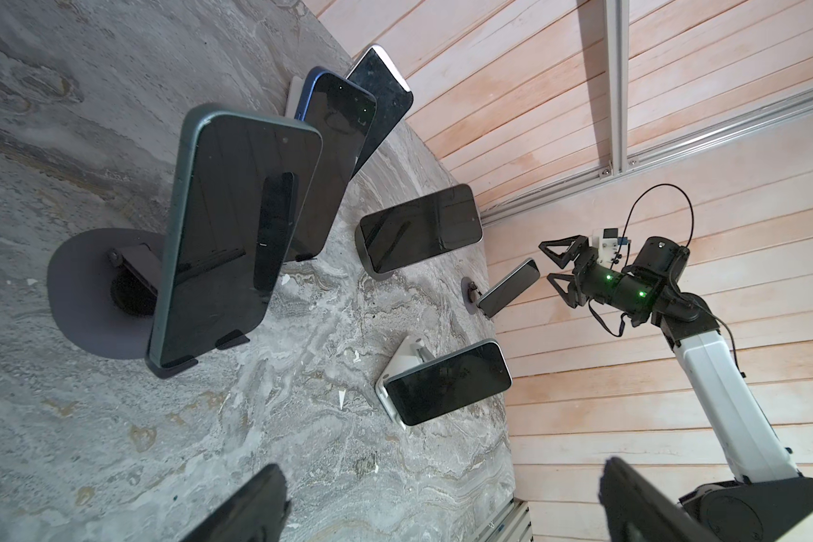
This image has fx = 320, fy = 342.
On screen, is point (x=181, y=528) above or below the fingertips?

below

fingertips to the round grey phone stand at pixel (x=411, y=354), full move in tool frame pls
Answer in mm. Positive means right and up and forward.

[-40, -194, 322]

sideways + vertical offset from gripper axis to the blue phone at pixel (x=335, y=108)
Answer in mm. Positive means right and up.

[-73, 97]

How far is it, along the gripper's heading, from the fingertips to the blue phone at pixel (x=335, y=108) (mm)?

201

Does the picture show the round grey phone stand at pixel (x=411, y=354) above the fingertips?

yes

